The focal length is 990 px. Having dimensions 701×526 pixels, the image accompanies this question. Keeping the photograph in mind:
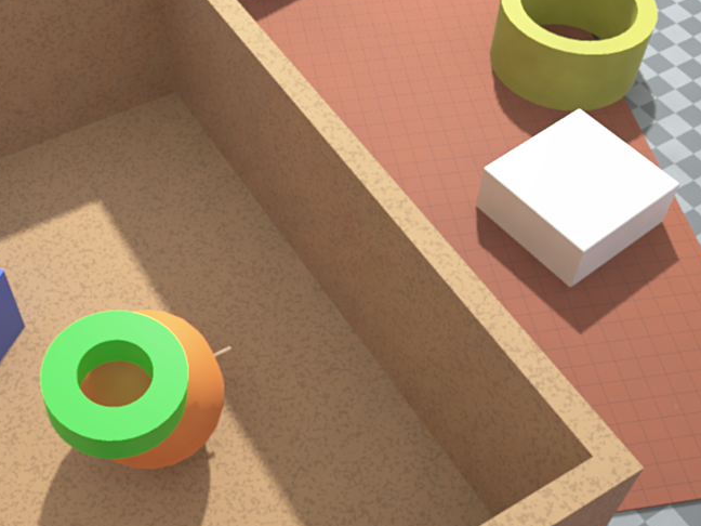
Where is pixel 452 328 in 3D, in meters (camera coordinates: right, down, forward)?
(0.044, 0.028, 0.434)

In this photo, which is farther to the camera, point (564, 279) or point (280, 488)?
point (564, 279)

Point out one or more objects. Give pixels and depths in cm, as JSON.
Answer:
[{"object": "box", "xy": [574, 196], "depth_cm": 56.6}]

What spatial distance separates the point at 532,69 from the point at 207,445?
1.054ft

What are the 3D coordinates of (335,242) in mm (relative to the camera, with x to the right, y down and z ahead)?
(-8, -10, 512)

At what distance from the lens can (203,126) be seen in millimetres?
627

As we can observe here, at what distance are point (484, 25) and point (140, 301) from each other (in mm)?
325

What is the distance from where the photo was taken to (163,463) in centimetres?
45.8

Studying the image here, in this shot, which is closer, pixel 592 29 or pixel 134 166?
pixel 134 166

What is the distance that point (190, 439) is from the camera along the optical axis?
0.452 meters

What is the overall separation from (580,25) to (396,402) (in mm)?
336

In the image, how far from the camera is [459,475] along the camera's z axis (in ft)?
1.623

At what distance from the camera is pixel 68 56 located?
0.583 meters

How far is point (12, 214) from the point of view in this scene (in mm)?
582

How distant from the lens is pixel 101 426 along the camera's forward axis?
0.399 m

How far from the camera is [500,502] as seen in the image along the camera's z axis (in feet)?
1.534

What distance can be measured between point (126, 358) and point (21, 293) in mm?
143

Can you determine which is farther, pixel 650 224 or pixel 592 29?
pixel 592 29
